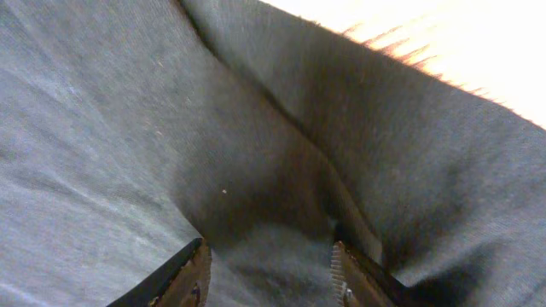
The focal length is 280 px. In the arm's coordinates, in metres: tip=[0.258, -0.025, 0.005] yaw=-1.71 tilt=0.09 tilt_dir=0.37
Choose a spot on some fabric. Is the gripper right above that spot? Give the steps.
Fabric: pixel (206, 120)
Spot straight below the gripper: (271, 234)
Gap right in the image: about -0.022 m
Gap up in the image: about 0.043 m
Image right, in the arm's axes = (cos(yaw), sin(yaw)) = (cos(-1.71), sin(-1.71)) = (-0.139, -0.990)
Image up, in the arm's axes = (-sin(yaw), cos(yaw)) = (0.990, -0.139)
Move = gap right * image right + gap up * image up = -0.022 * (-0.139, -0.990) + 0.043 * (0.990, -0.139) = (0.046, 0.016) m
Target = tip + move = (0.258, -0.025) + (0.046, 0.016) = (0.304, -0.009) m
Distance to move = sqrt(0.046^2 + 0.016^2) = 0.049 m
Lined up (within 0.02 m)? 0.049 >= 0.02, so no
